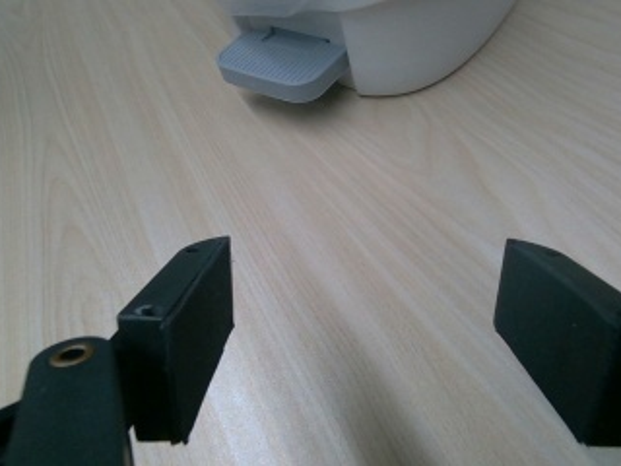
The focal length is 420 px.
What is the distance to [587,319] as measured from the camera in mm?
69

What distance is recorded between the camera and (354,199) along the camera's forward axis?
0.190 m

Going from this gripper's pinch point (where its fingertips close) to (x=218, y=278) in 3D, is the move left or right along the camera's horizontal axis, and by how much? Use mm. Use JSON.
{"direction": "left", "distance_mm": 32}

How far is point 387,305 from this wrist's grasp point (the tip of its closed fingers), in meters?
0.054

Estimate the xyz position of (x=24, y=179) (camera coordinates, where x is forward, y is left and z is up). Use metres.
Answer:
(0.252, 0.168, 0.031)

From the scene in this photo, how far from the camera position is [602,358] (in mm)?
66

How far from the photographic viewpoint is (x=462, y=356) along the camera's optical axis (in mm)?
143

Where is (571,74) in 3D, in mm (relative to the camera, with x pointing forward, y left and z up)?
(204, -130, 79)

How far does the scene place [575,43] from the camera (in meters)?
0.216

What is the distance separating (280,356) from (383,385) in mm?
39

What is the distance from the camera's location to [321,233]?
0.603 feet

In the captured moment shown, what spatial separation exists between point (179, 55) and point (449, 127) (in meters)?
0.194

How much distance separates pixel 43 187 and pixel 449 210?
0.221m

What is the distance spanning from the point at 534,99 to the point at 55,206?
0.833 ft

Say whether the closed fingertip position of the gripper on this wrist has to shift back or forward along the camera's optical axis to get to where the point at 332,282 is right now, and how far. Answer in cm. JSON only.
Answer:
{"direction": "forward", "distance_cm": 5.7}

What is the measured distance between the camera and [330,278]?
170 millimetres

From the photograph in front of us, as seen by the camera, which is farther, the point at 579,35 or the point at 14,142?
the point at 14,142

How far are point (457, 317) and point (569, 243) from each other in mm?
53

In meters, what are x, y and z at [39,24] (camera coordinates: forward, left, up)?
(0.370, 0.234, 0.181)

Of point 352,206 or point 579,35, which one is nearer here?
point 352,206

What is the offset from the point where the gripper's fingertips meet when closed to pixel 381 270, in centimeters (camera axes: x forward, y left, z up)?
(5.6, -1.6, -0.9)

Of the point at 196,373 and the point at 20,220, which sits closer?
the point at 196,373

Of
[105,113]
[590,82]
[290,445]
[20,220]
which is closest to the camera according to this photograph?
[290,445]

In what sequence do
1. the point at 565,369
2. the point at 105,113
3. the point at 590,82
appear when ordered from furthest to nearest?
the point at 105,113
the point at 590,82
the point at 565,369

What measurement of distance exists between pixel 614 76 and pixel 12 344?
30.3 centimetres

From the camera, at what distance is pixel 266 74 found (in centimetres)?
20.7

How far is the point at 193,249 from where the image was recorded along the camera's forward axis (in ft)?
0.310
